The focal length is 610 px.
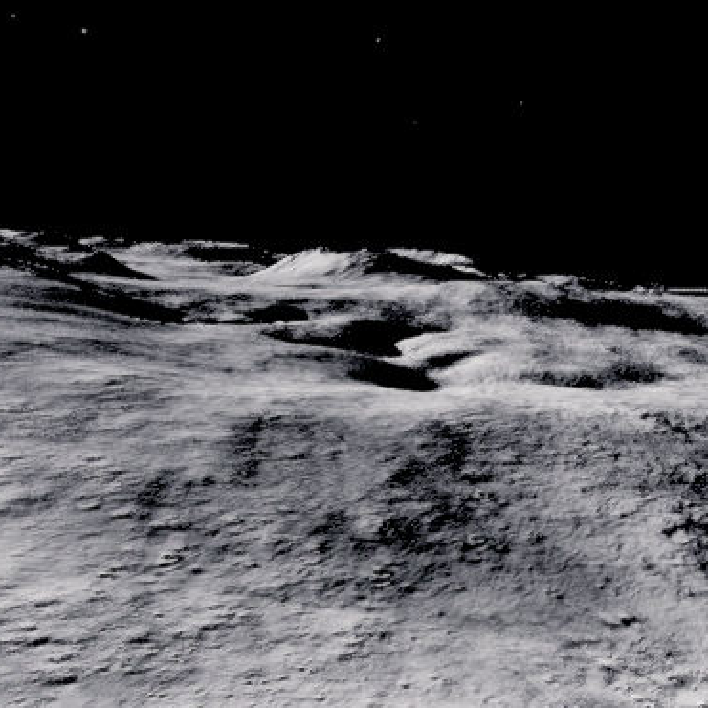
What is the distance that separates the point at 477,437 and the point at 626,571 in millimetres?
22022

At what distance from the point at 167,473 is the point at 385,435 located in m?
22.5

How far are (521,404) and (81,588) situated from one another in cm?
6239

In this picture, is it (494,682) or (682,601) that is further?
(682,601)

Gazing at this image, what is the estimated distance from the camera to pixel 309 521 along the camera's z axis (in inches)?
1586

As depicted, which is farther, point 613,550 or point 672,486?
point 672,486

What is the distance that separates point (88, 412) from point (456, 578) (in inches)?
1365

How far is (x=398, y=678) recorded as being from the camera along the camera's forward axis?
26.5m

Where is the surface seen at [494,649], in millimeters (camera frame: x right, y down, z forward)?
(5810, 12781, 30955)

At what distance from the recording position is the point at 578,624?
35193mm

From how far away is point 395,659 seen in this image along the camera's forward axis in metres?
27.9

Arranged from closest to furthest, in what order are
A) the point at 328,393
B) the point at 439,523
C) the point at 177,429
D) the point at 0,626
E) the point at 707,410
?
the point at 0,626 → the point at 439,523 → the point at 177,429 → the point at 328,393 → the point at 707,410

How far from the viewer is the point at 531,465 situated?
57.3 metres

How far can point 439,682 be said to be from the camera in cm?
2695

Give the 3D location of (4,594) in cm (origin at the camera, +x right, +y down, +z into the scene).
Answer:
(-1474, 995, 2563)

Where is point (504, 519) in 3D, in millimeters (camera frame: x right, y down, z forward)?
(9626, 10789, 45939)

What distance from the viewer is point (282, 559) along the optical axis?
3513 centimetres

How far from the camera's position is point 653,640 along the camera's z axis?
35.2m

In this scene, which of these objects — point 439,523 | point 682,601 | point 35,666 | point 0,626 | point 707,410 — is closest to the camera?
point 35,666

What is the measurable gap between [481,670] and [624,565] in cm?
1756

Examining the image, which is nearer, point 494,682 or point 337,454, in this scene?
point 494,682

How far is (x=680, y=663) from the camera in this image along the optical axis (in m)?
33.4

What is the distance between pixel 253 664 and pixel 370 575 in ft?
38.1
